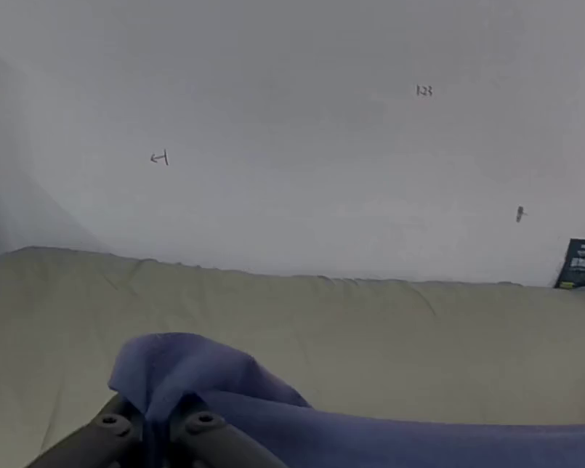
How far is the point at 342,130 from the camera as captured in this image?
968 mm

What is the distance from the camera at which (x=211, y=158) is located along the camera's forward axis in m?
1.00

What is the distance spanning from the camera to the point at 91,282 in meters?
0.91

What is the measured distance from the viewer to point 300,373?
0.75 meters

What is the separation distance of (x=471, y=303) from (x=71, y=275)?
101.5 centimetres

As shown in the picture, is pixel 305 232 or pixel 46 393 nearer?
pixel 46 393

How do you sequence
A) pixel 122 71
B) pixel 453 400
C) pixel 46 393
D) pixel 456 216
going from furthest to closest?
pixel 456 216 > pixel 122 71 > pixel 453 400 > pixel 46 393

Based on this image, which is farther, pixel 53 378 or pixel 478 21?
pixel 478 21

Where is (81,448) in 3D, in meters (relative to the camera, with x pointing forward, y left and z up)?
(0.071, 0.040, -0.046)

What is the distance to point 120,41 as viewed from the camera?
2.801ft

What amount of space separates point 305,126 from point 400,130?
0.752ft

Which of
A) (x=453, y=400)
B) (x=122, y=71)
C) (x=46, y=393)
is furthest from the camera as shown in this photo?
(x=122, y=71)

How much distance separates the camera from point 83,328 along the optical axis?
29.92 inches

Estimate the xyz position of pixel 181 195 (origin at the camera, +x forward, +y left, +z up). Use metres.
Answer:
(1.037, 0.285, 0.101)

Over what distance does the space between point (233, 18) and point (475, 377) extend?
0.91 m

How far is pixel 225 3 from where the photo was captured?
2.725 ft

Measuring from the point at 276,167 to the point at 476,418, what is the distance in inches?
27.67

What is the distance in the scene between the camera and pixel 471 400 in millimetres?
717

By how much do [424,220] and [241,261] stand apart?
0.50 m

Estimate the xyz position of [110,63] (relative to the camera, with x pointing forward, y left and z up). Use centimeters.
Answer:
(87.6, 42.2, 42.2)

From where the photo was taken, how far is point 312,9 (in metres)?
0.84

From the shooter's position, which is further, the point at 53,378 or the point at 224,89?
the point at 224,89

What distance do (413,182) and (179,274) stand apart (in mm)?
627
